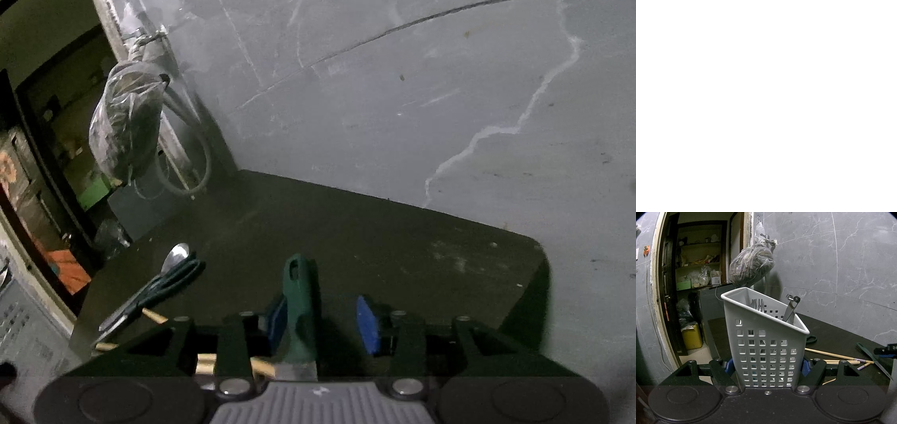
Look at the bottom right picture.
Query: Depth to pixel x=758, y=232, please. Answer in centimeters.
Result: 68.0 centimeters
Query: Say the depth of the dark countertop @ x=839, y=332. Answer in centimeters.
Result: 43.1 centimeters
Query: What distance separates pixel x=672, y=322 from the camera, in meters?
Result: 1.188 meters
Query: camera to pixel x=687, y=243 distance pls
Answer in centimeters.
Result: 129.7 centimeters
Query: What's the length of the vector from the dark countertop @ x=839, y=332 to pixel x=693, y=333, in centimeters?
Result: 165.0 centimeters
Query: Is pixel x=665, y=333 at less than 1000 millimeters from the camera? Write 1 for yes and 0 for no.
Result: 1
